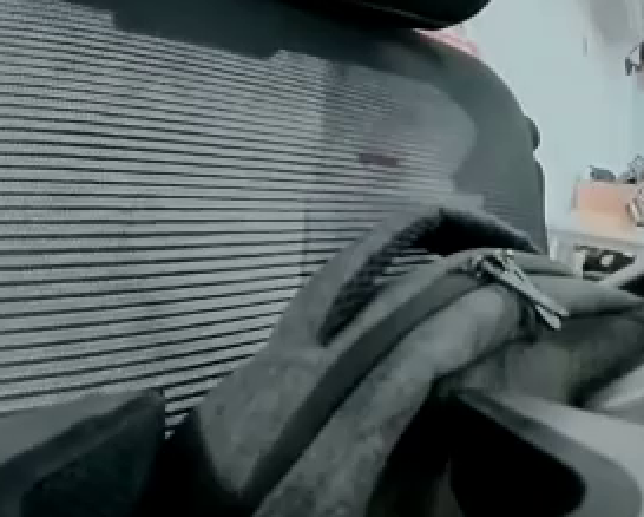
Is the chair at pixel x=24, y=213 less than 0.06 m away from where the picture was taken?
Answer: No
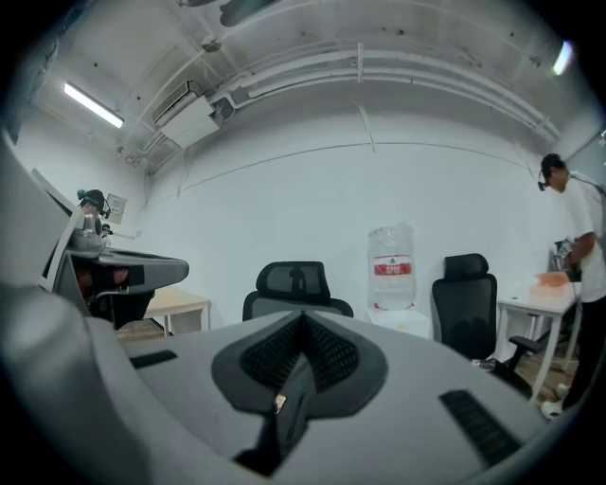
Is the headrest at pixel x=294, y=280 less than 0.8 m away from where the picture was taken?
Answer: Yes
